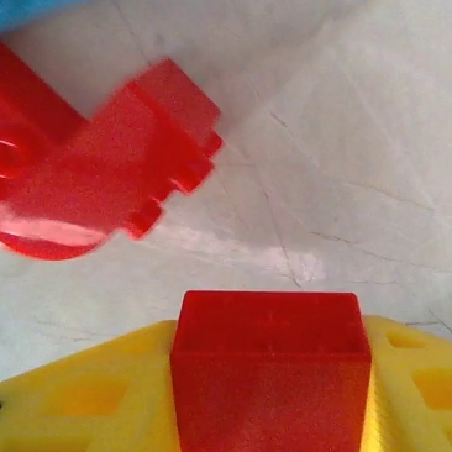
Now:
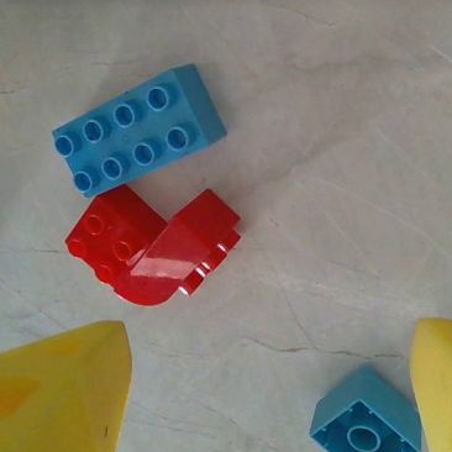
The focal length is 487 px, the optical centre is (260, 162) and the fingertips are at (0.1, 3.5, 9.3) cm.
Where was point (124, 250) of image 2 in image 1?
[4, 156]
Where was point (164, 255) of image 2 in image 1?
[88, 167]
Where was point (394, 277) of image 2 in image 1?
out of view
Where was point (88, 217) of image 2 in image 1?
out of view
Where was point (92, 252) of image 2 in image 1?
out of view
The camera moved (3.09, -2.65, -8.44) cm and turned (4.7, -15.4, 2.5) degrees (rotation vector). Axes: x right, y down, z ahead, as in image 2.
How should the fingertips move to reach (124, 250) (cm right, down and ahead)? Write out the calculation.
In image 1: (4, 156)
Lens distortion: small
Corrected for the turn = (4, 156) rotated by (-4.7, 15.4, -2.5) degrees = (154, 202)
Parallax in y = 202 - 250 = -48 px
Pixels from centre = 202 - 162 = 40 px
Depth = (focal length × move down - pixels from centre × move ahead) / parallax = (487 × (-2.65) - 40 × (-8.44)) / (-48) = (-1290.55 - (-337.6)) / (-48) = -952.95 / (-48) = 19.9 cm
Right of the camera = (x - centre x) × depth / focal length = (124 - 260) × 19.9 / 487 = -5.6 cm
Down from the camera = (y - centre y) × depth / focal length = (250 - 162) × 19.9 / 487 = 3.6 cm
From the fingertips = (right, down, depth) - fingertips = (-5.6, 3.6, 19.9) - (0.1, 3.5, 9.3) = (-5.7, 0.1, 10.6) cm
Between the fingers? no
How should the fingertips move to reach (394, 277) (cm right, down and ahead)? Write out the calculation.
In image 1: out of view, so can't triangulate
Depth by eye ≈ 19.2 cm
Right of the camera = (x - centre x) × depth / focal length = (394 - 260) × 19.2 / 487 = 5.3 cm
Down from the camera = (y - centre y) × depth / focal length = (277 - 162) × 19.2 / 487 = 4.5 cm
From the fingertips = (right, down, depth) - fingertips = (5.3, 4.5, 19.2) - (0.1, 3.5, 9.3) = (5.2, 1.0, 9.9) cm
Between the fingers? no
